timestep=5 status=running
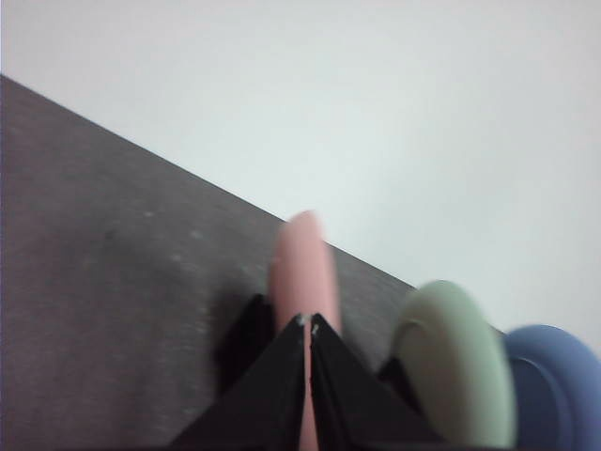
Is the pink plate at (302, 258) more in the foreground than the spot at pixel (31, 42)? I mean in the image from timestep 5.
Yes
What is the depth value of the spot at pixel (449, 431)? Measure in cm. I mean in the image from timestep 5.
34.1 cm
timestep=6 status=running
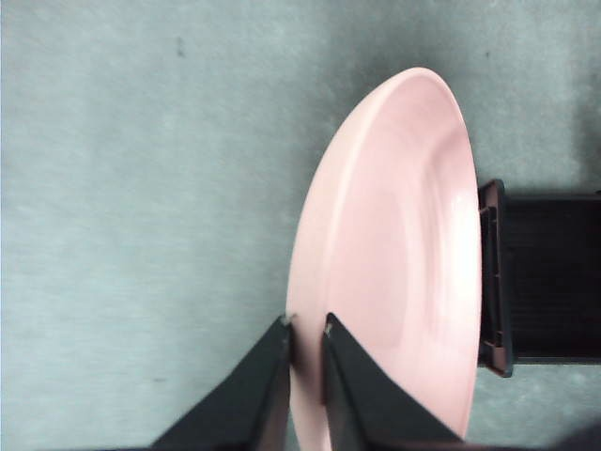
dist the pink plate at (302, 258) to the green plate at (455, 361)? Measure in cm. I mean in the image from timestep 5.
15.4 cm
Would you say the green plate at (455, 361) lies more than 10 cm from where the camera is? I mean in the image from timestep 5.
Yes
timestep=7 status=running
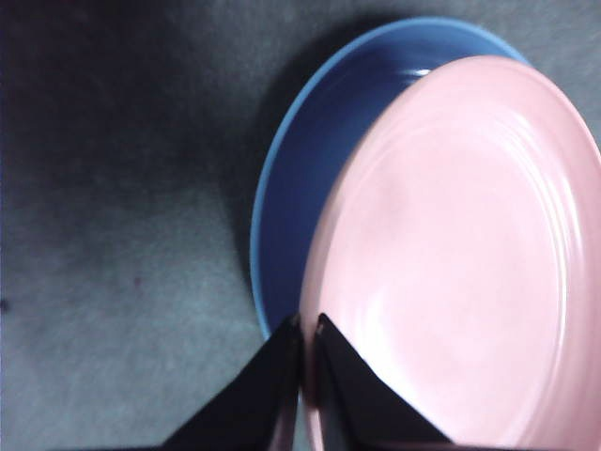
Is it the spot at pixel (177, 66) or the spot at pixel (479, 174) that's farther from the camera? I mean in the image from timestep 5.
The spot at pixel (479, 174)
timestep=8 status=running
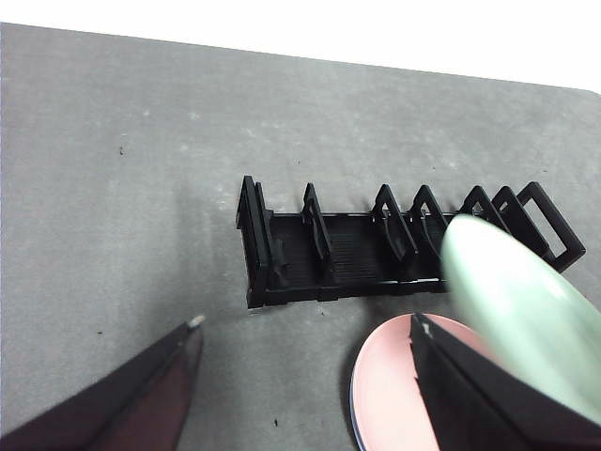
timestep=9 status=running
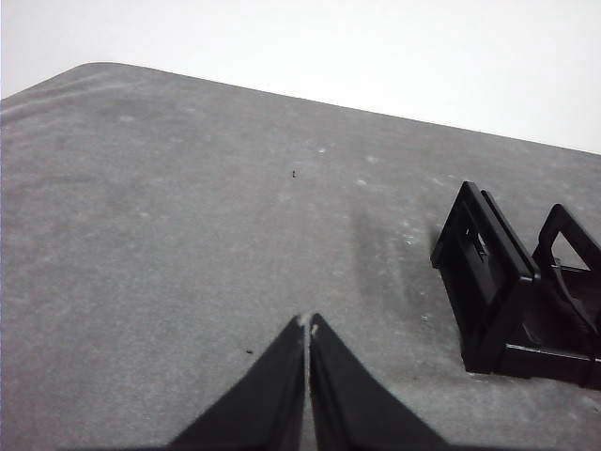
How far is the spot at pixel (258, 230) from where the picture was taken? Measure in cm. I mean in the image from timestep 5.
69.9 cm
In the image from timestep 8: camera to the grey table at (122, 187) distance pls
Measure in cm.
50.7 cm
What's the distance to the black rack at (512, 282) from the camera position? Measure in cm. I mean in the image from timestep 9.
24.0 cm
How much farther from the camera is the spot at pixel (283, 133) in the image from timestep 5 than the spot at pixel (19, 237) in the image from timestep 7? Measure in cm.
56.7 cm
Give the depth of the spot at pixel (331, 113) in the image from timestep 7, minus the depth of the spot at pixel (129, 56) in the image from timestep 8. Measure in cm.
-46.4 cm
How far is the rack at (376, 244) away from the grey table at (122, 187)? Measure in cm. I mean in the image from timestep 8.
31.3 cm
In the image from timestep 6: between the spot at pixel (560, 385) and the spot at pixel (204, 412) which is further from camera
The spot at pixel (560, 385)
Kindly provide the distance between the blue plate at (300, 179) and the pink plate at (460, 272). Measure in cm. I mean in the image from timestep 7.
8.4 cm
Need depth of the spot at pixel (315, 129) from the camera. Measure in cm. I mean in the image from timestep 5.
71.8 cm
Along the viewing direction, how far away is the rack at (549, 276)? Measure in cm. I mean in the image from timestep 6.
29.2 cm
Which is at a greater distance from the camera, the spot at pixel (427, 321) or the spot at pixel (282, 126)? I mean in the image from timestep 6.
The spot at pixel (282, 126)
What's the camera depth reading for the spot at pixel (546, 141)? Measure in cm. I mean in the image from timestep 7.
19.8 cm
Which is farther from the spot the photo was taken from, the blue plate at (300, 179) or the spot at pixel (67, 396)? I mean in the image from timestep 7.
The blue plate at (300, 179)
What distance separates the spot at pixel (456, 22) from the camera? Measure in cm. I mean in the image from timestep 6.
32.9 cm
